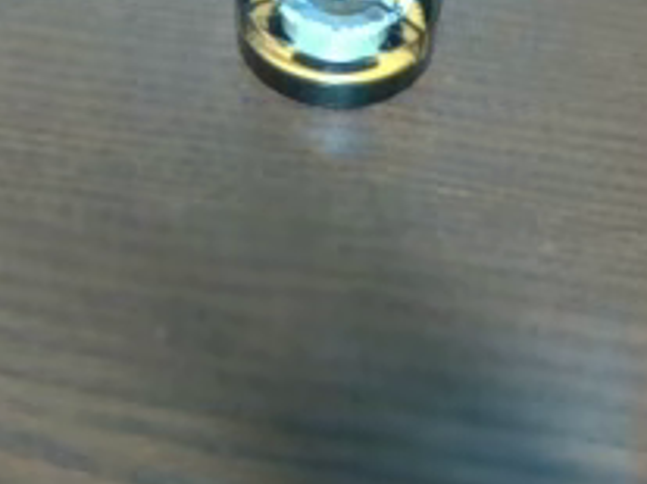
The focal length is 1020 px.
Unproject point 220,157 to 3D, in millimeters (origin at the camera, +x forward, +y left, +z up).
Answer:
(226, 22, 18)

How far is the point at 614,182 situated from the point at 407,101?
5.0 centimetres

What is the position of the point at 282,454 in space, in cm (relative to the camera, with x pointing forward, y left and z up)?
(18.8, 0.7, -4.0)

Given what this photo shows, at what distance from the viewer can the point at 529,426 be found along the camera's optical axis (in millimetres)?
193

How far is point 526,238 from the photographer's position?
0.715 feet

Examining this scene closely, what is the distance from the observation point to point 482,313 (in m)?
0.207

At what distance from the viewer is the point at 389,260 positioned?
213mm

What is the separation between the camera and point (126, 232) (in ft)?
0.702

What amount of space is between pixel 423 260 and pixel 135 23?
0.300 ft

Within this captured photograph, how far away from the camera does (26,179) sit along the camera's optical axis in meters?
0.220

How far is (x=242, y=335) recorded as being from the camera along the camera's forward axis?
201 millimetres

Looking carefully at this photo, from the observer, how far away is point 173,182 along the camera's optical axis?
0.222 metres

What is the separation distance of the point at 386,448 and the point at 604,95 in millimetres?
105

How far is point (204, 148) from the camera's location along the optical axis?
22.7 cm

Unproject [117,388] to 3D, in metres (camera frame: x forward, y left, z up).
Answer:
(0.194, 0.039, -0.028)
